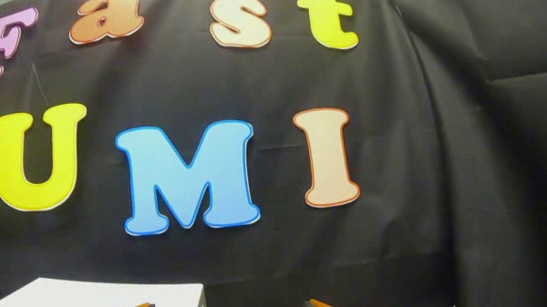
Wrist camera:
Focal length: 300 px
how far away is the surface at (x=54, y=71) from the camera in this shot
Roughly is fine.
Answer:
Roughly 0.64 m.
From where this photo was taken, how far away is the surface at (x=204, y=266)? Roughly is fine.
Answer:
0.68 m.
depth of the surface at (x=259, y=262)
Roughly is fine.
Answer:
The surface at (x=259, y=262) sits about 0.71 m away.
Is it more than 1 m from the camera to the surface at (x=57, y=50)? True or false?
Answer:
False
